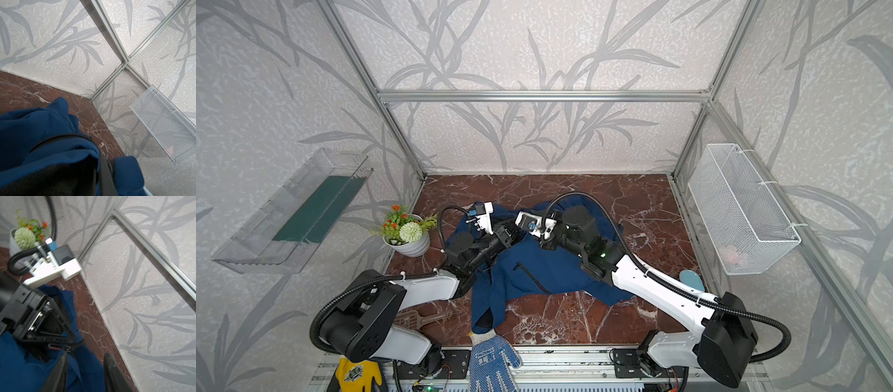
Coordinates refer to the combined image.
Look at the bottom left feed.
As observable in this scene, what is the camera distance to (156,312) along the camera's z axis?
0.517 m

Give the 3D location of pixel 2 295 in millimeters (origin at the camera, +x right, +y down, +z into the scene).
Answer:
(-123, 2, 128)

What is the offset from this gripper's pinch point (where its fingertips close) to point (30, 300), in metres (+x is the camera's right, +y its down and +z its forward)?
(-0.066, -0.044, 0.027)

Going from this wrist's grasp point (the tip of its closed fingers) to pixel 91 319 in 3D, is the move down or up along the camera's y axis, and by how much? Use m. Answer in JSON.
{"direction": "down", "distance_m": 0.073}

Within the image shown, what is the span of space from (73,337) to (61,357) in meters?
0.100

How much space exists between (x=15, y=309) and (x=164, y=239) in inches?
23.13

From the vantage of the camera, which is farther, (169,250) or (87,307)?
(87,307)

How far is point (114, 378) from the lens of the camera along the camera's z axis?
0.217ft

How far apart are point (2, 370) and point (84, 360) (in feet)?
0.638

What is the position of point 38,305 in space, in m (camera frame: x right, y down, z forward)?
(-0.072, 0.013, 0.124)

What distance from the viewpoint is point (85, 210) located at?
0.582m

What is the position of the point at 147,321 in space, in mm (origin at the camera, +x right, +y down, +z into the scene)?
(221, 118, 538)

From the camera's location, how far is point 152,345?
521 millimetres

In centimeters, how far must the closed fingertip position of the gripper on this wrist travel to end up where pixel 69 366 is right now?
7.8

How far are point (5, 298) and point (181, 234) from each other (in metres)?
0.601

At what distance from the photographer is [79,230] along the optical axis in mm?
644

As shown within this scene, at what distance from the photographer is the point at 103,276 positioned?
2.277 ft

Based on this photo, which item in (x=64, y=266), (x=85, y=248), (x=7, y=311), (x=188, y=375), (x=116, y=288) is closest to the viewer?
(x=7, y=311)

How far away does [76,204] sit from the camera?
53.5cm

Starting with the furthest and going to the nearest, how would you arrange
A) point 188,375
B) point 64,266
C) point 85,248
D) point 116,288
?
point 85,248
point 116,288
point 188,375
point 64,266

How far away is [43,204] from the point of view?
1.529 ft

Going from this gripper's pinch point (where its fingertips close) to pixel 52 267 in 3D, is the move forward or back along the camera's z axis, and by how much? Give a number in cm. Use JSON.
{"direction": "forward", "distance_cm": 7.4}

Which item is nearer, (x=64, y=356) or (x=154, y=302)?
(x=64, y=356)

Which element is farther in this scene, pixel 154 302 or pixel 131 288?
pixel 131 288

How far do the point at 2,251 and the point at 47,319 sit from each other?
1.551 feet

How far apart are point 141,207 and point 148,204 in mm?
29

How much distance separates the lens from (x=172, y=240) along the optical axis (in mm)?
491
